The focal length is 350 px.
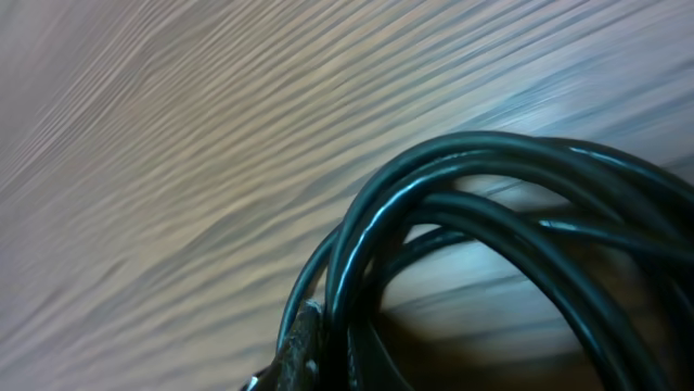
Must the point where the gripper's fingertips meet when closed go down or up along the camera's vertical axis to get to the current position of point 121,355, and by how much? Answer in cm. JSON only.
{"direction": "down", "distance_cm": 4.2}

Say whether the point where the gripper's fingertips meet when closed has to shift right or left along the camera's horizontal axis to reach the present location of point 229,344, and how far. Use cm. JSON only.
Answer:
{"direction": "left", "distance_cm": 4.2}

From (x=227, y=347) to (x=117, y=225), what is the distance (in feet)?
0.31

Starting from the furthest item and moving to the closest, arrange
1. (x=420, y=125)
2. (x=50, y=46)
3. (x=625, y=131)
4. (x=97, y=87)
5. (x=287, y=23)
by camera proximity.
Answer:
(x=50, y=46) > (x=97, y=87) > (x=287, y=23) > (x=420, y=125) > (x=625, y=131)

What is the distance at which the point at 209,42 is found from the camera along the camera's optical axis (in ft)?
0.48

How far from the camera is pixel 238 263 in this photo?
0.421 ft

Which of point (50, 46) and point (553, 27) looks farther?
point (50, 46)

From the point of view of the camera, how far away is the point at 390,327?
0.309ft

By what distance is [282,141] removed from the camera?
0.12m

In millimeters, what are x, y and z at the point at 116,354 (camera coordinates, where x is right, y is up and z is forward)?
(-110, -78, 168)

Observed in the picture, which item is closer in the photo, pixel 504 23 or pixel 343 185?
pixel 504 23

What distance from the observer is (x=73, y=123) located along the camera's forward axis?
213 millimetres

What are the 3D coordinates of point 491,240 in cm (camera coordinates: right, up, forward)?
(3.2, -1.0, 7.6)

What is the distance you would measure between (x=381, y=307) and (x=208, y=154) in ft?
0.30

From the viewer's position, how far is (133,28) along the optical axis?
182mm

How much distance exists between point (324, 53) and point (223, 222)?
72 mm

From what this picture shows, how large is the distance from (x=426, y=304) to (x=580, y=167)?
0.154 feet

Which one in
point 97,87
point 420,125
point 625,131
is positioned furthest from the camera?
point 97,87

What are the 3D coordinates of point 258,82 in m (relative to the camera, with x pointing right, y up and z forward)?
(-0.031, 0.041, 0.129)

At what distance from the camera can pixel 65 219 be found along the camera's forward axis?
0.21 m

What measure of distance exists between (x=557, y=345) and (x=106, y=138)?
218 mm

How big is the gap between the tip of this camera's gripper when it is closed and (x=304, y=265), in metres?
0.03

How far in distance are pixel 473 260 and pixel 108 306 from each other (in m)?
0.18

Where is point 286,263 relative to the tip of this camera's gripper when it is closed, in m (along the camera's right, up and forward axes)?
(-0.019, 0.012, 0.021)

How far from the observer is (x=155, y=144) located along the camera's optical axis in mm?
163

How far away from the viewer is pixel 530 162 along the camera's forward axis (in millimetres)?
74

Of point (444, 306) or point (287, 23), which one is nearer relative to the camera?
point (444, 306)
